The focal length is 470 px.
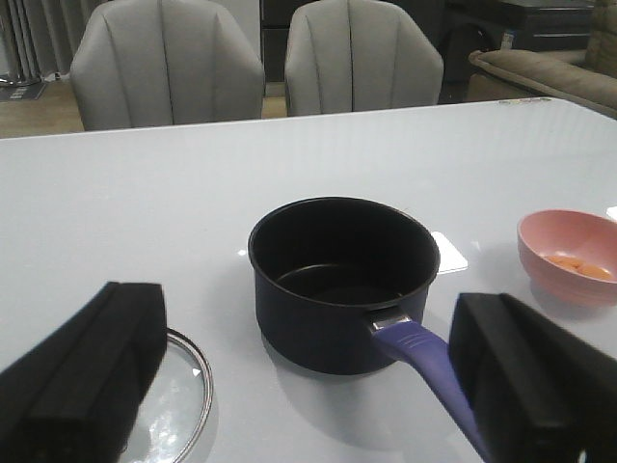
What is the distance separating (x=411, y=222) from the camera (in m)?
0.454

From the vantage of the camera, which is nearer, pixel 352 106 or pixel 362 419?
pixel 362 419

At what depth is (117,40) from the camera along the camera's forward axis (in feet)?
3.986

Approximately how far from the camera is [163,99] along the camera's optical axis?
1.315 m

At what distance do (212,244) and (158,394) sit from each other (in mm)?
210

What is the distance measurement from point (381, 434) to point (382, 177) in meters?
0.439

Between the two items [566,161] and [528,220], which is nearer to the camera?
[528,220]

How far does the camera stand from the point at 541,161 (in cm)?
80.3

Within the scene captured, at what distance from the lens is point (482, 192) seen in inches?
27.61

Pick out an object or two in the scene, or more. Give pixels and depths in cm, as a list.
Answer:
- lid (178, 391): 39.0 cm

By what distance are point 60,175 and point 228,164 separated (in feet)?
0.801

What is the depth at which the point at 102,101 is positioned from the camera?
1187 mm

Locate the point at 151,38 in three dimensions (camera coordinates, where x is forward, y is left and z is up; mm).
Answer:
(1264, 418, 456)

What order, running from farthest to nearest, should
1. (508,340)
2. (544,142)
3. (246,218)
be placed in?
(544,142)
(246,218)
(508,340)

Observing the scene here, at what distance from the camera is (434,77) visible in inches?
53.93

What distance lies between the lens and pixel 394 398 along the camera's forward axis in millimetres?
389

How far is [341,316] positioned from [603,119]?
0.911 metres

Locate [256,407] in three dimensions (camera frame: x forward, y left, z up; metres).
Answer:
(0.379, 0.042, -0.157)
